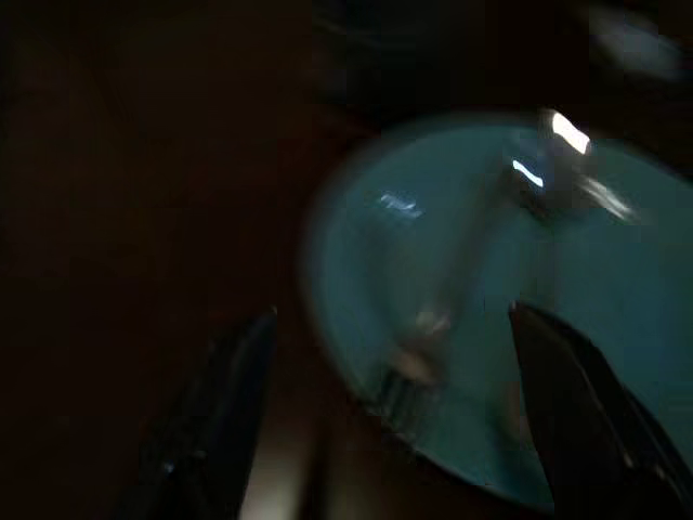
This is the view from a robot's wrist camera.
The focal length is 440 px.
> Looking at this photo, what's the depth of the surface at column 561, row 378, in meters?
0.085 m
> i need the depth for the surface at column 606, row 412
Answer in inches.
2.8 in
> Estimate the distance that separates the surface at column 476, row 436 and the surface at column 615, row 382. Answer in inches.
3.4 in
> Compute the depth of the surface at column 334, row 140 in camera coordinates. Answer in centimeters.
28.3 cm
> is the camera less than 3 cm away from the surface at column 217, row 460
no
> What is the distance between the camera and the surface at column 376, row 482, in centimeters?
15.9 cm
